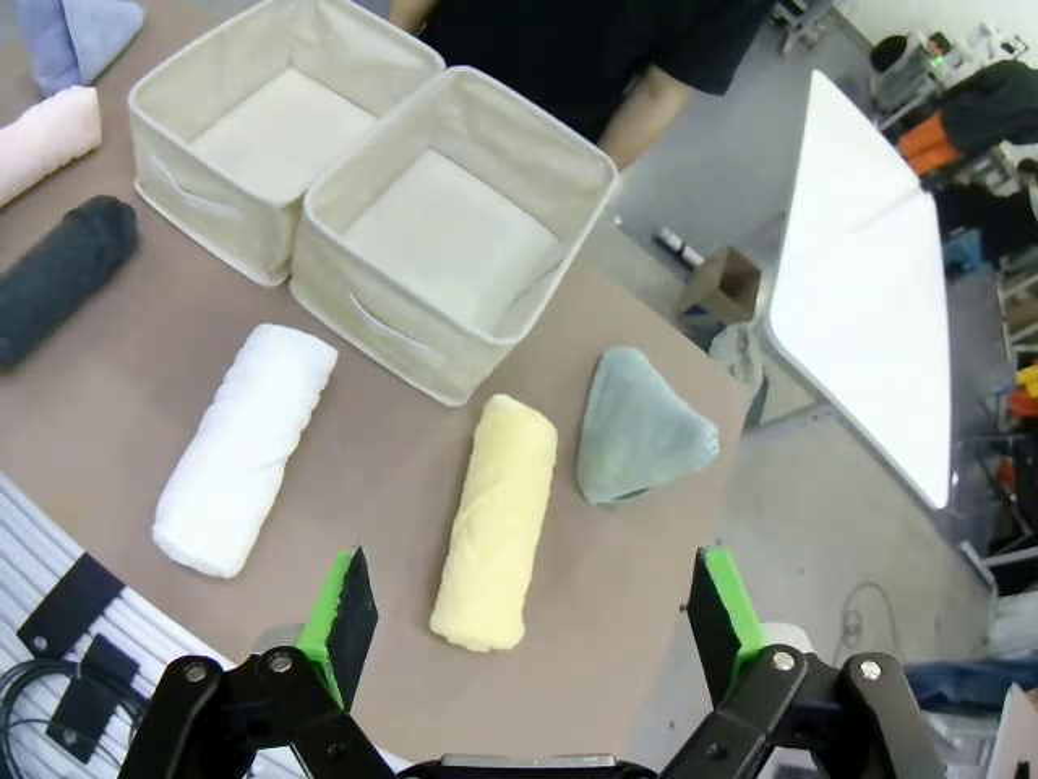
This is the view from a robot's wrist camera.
- If a flashlight at the white roll near 224,482 were aimed straight at the yellow roll near 488,568, which way across the photo would its beam point, right or left? Format: JSON
- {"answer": "right"}
- If a vertical crop line were drawn between the yellow roll near 488,568 and the white roll near 224,482, which side, right or left, should you keep to retain the yellow roll near 488,568? Format: JSON
- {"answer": "right"}
